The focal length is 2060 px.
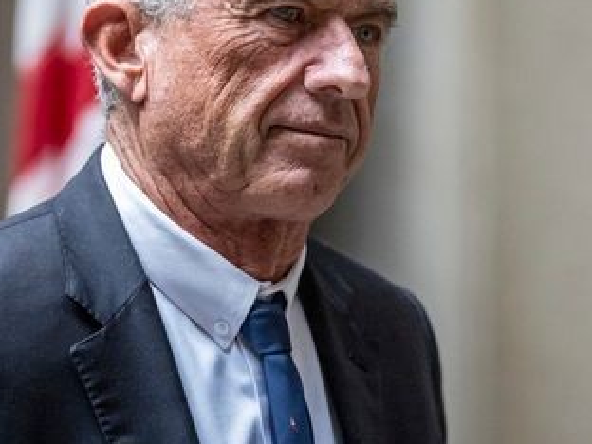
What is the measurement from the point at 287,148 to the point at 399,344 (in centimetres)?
52

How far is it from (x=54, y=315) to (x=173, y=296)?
18 centimetres

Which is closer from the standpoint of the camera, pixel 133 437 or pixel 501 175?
pixel 133 437

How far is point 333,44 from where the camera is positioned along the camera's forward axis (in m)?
2.55

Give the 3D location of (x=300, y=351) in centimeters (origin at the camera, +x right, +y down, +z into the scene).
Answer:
(1, 17, 276)

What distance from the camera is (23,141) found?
5183mm

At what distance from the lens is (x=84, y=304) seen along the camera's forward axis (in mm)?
2531

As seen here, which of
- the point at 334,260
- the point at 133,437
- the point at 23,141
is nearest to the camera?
the point at 133,437

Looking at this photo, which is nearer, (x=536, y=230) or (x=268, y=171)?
(x=268, y=171)

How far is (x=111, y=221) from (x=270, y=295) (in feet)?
0.76

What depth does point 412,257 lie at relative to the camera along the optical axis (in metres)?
5.69

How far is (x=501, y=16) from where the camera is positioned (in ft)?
18.3

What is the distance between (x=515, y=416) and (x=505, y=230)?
51cm

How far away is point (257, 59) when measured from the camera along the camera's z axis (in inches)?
100

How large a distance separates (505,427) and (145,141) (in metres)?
3.21

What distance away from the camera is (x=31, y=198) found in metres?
5.09

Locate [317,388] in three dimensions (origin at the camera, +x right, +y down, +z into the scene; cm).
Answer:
(3, 22, 274)

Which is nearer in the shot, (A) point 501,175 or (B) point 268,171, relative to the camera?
(B) point 268,171

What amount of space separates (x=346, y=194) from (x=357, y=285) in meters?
2.94

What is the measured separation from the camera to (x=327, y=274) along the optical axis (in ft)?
9.57

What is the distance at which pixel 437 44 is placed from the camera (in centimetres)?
556

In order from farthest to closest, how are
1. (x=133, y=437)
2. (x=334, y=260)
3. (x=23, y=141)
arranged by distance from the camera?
(x=23, y=141) → (x=334, y=260) → (x=133, y=437)

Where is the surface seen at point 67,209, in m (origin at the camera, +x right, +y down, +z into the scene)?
(-0.29, -0.02, 2.64)
